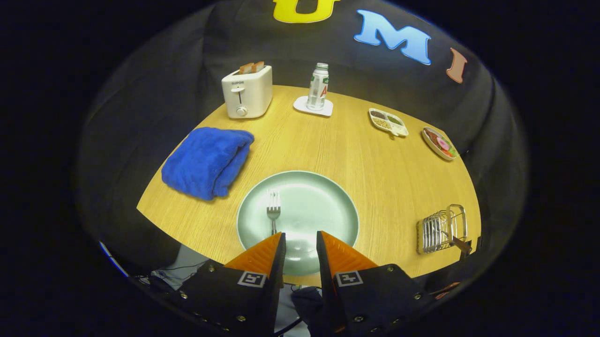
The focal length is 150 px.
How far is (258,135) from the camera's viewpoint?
1.201ft

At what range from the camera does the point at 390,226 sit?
24.3cm

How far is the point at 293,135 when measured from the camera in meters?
0.381

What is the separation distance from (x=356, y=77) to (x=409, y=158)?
45.8 centimetres

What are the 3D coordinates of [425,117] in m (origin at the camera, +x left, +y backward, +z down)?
(-0.648, -0.561, -0.349)

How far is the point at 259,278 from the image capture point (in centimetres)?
6.2

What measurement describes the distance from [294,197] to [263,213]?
6.1cm

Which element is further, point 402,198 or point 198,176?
point 402,198

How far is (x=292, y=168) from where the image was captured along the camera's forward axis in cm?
30.9

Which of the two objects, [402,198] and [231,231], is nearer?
[231,231]

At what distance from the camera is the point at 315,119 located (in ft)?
1.461

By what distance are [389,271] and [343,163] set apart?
0.292 m

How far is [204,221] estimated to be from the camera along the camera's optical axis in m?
0.212

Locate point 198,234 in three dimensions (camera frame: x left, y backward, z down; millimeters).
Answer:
(177, -195, 115)

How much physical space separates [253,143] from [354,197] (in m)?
0.262

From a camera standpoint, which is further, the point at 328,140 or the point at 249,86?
the point at 328,140

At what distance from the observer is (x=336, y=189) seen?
0.260 metres
